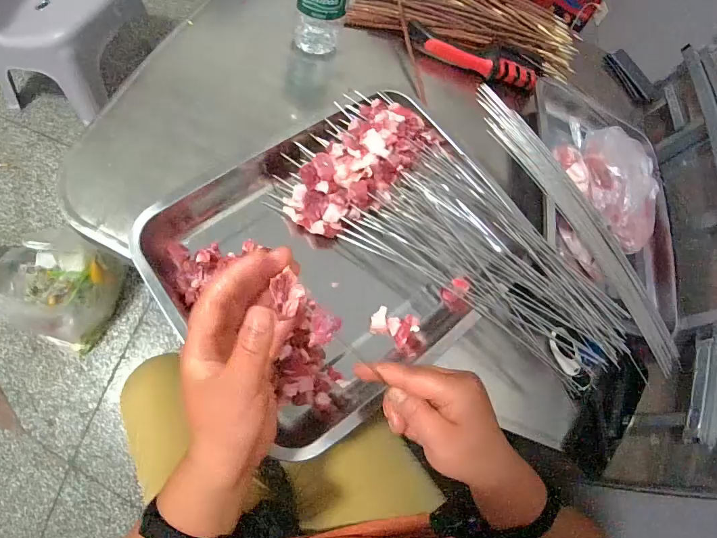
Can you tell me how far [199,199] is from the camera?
1.324 feet

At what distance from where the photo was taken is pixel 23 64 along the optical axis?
2.504 ft

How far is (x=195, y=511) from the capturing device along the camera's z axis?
21.5 centimetres

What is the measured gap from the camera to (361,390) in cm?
37.4

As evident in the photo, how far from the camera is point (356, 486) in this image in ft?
1.30

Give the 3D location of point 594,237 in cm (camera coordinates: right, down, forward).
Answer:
(29.2, -3.6, 45.1)

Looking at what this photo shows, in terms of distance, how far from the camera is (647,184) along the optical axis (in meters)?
0.44

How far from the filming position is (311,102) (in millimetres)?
558

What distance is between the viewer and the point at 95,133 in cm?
41.1

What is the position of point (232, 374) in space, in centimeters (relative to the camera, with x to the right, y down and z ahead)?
(-6.8, 5.8, 21.5)

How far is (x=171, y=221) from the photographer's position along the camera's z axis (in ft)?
1.27

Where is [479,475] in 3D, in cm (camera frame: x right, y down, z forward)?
(8.7, 13.9, 25.1)
